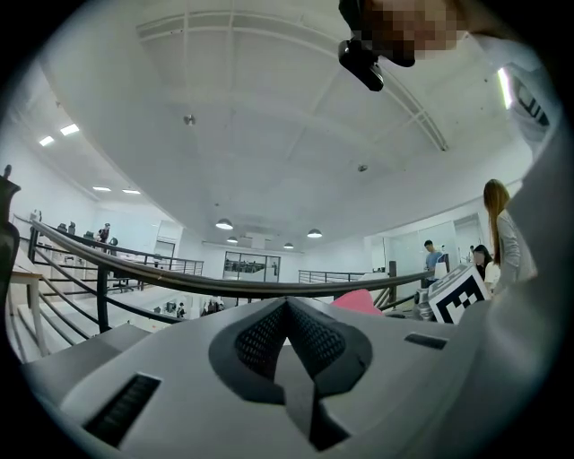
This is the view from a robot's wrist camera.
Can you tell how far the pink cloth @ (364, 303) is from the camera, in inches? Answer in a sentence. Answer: Seen from the camera, the pink cloth @ (364, 303) lies at a depth of 7.1 in.
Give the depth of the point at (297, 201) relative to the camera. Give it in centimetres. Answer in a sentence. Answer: Measured from the camera, the point at (297, 201) is 477.9 cm away.
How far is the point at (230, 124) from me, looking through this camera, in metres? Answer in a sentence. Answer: From where the picture was taken, the point at (230, 124) is about 2.135 m away.
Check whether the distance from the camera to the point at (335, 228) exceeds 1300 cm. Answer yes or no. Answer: No
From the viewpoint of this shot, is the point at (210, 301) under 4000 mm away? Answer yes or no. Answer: No
